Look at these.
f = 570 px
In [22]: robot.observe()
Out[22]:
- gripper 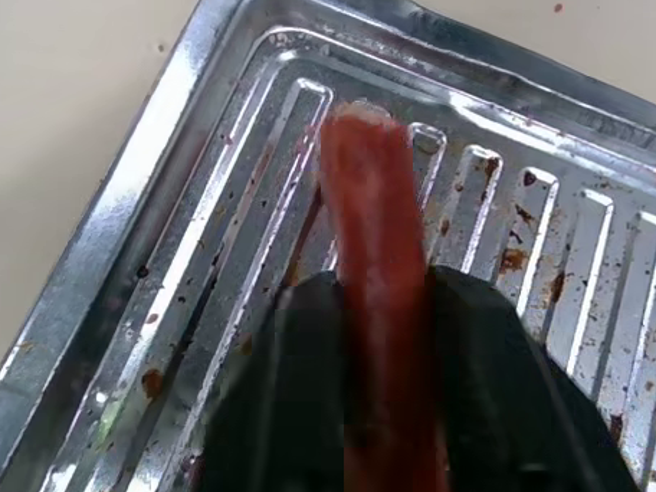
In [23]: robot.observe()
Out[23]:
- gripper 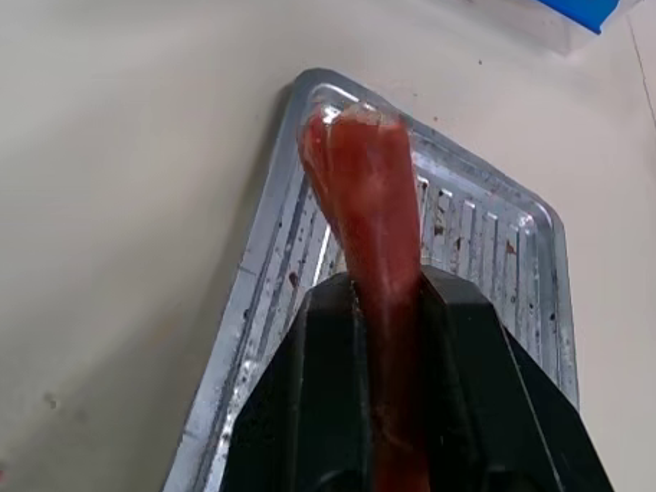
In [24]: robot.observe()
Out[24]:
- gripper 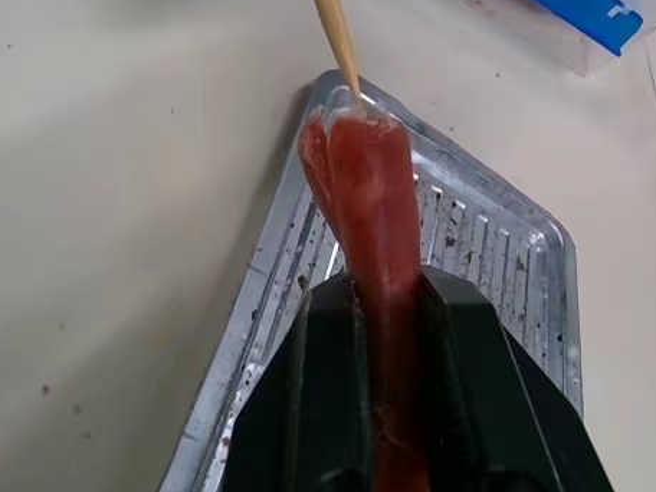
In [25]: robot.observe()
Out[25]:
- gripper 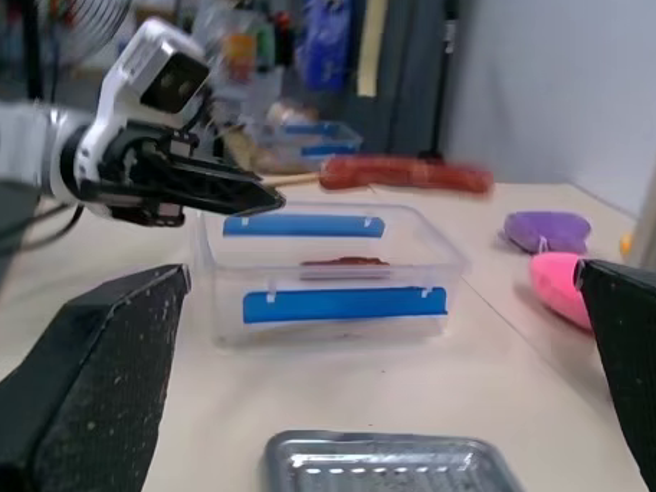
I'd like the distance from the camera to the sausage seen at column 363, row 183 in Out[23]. 0.083 m
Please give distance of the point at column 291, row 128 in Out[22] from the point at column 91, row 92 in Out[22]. 0.041 m
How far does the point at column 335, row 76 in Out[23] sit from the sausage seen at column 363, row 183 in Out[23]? 0.141 m
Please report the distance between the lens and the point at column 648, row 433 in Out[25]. 0.077 m
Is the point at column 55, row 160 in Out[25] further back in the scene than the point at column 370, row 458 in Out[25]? yes
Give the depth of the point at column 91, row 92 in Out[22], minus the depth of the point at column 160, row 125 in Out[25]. -0.256 m
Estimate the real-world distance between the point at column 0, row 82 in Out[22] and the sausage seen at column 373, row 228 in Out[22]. 0.083 m
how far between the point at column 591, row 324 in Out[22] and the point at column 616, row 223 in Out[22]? 0.024 m
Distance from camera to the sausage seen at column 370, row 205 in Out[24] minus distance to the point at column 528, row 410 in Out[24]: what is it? 0.023 m
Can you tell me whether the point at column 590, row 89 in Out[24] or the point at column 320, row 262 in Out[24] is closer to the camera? the point at column 320, row 262 in Out[24]
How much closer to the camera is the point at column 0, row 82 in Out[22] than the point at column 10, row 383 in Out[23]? 0.021 m
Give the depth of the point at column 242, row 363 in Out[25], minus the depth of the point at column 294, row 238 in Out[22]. 0.283 m
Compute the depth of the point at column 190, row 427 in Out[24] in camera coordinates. 0.139 m
